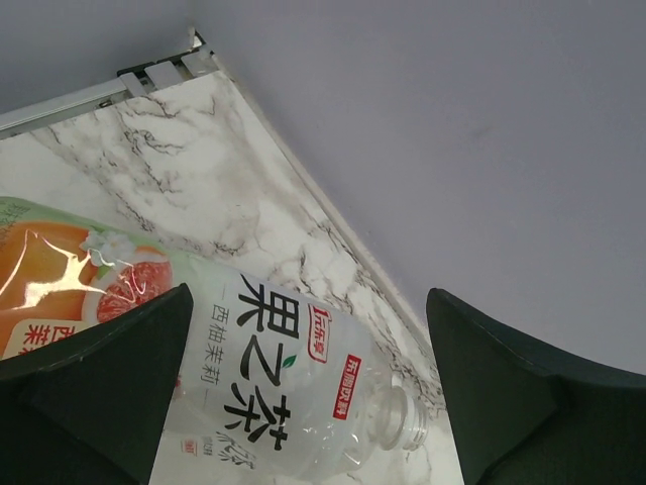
Prompt: Please report the distance between the fingertips and the bottle at (x=286, y=391).
Response: About 0.040 m

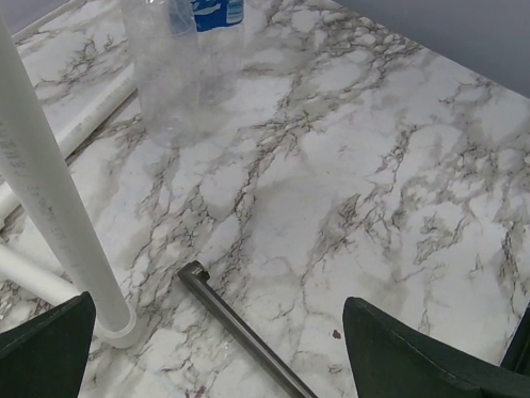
Prompt: Please report the distance between the fingertips and the blue label.
Response: About 0.390 m

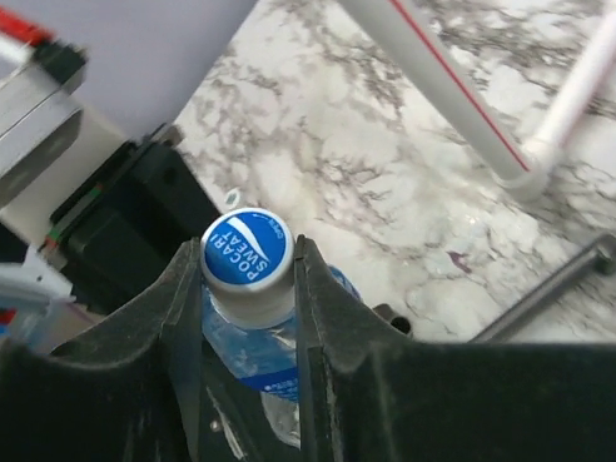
Prompt: Please report the distance between the fingertips and the blue-labelled bottle at (x=248, y=246).
Response: About 0.015 m

